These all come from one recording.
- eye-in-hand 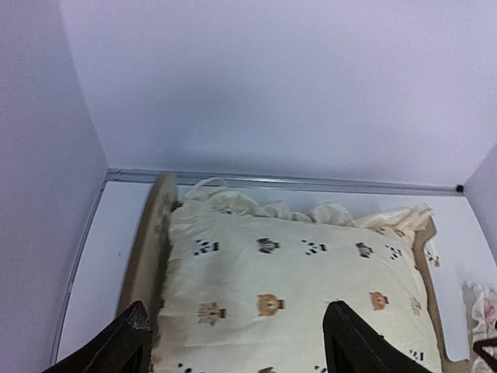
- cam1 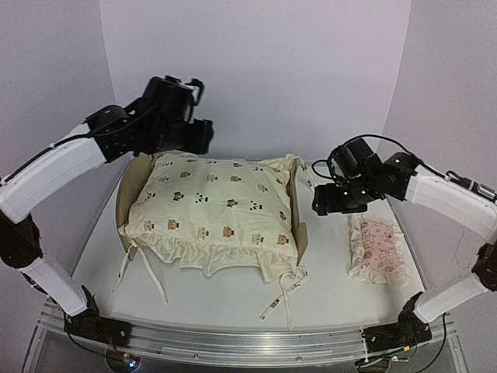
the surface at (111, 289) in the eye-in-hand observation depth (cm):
44.7
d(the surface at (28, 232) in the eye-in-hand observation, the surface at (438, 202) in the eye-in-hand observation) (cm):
100.9
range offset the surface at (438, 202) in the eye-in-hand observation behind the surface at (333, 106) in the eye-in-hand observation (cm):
14.0
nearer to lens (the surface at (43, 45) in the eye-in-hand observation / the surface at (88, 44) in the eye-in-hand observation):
surface at (43, 45) in the eye-in-hand observation
